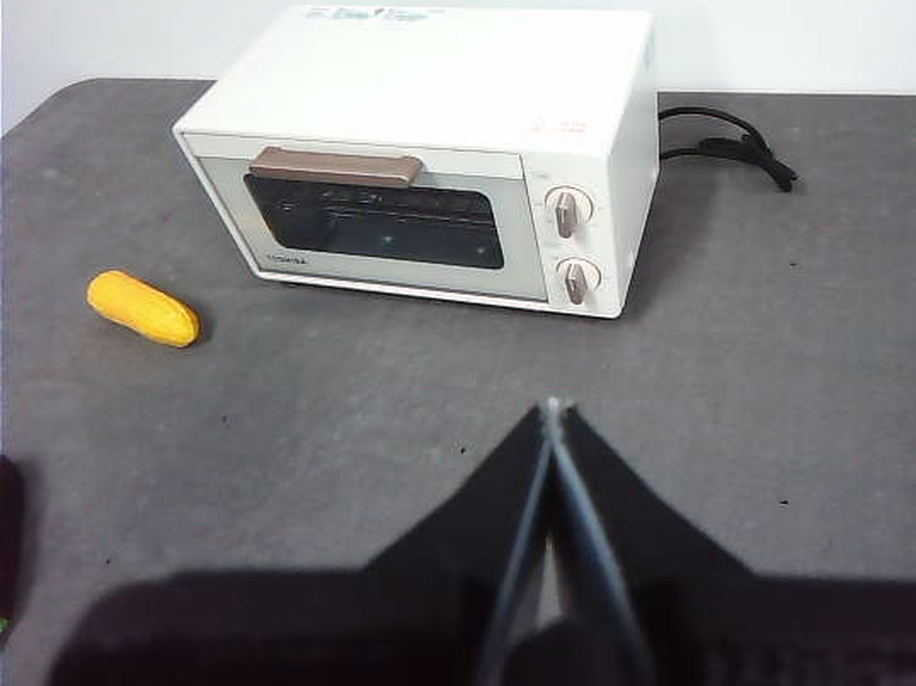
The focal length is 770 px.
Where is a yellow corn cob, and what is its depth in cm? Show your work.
Location: (123, 298)
Opposite edges: (133, 329), (153, 288)
Apparent size = √((153 - 133)² + (329 - 288)²) = 46 px
Physical size ≈ 4.1 cm
Distance from the camera = focal length · physical size / apparent size = 770 · 4.1 / 46 = 68.6 cm
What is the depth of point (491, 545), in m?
0.08
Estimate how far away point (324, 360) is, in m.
0.69
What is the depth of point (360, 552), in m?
0.56
